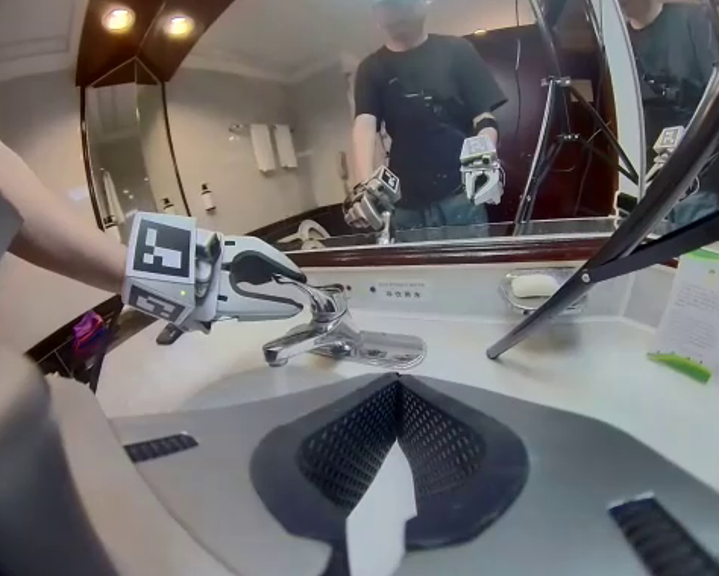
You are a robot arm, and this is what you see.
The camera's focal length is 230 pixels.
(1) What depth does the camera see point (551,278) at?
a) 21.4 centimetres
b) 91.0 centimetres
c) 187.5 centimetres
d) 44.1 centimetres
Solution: a) 21.4 centimetres
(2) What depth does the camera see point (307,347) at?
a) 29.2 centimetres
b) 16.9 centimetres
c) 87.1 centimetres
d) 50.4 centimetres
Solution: a) 29.2 centimetres
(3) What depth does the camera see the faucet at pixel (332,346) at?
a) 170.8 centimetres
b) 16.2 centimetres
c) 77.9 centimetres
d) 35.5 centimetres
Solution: d) 35.5 centimetres
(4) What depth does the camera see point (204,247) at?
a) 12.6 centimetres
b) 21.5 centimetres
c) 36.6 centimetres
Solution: b) 21.5 centimetres
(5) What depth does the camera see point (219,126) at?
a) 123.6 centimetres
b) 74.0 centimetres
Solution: a) 123.6 centimetres
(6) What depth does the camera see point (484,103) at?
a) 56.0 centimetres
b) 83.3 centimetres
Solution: a) 56.0 centimetres
